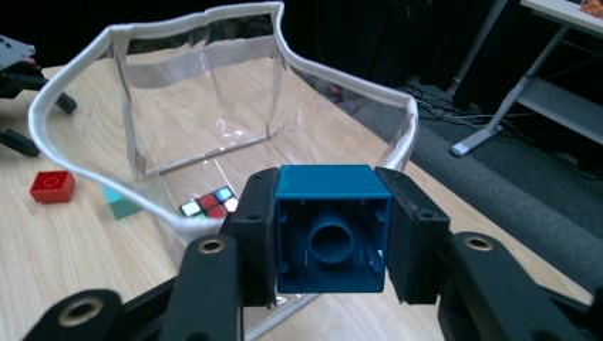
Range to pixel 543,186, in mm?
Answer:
1561 mm
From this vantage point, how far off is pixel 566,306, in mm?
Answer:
58 mm
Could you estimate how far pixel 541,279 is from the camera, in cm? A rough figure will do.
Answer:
39 cm
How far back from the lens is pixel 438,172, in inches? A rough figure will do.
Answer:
59 in
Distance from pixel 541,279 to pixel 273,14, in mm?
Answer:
457 mm
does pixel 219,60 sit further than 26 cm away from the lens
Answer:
Yes
